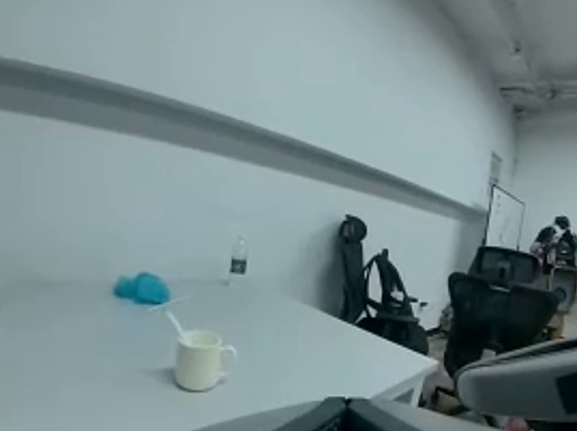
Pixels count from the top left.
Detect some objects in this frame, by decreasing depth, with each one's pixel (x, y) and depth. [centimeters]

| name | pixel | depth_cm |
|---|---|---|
| whiteboard | [505, 221] | 340.3 |
| black office chair | [490, 316] | 141.0 |
| black office chair | [498, 264] | 133.3 |
| blue cloth | [144, 288] | 90.3 |
| white mug | [198, 363] | 53.5 |

